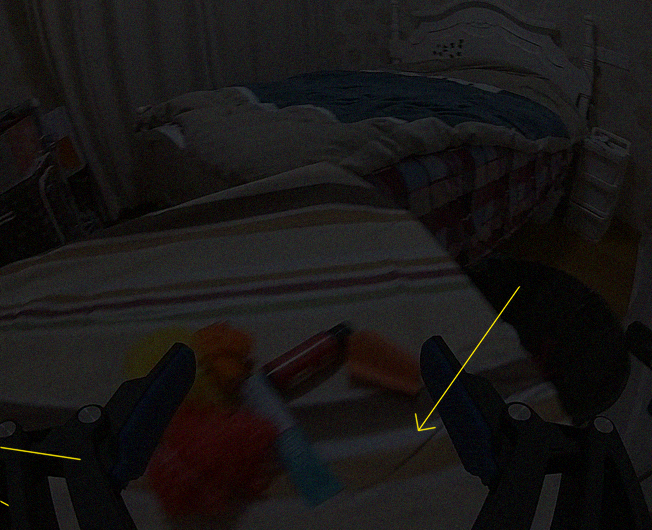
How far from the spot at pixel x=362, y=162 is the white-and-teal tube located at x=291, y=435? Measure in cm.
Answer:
43.5
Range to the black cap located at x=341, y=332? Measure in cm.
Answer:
23.5
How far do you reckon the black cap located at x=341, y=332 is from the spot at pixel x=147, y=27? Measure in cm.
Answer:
201.2
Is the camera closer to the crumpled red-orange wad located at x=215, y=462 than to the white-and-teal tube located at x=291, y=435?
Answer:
Yes
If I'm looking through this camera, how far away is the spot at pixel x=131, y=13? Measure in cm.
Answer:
120.2
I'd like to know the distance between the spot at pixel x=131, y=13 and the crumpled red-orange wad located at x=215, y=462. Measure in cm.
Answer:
208.1
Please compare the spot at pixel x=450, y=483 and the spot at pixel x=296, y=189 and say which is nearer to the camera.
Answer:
spot at pixel x=450, y=483
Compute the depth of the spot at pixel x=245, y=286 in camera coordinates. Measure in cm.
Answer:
30.5
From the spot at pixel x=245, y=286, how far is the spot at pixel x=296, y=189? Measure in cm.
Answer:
15.4
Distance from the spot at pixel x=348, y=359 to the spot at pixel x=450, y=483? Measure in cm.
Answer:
11.1
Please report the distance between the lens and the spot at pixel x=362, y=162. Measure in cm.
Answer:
51.5
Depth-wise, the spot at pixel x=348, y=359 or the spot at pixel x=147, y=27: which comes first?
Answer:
spot at pixel x=348, y=359
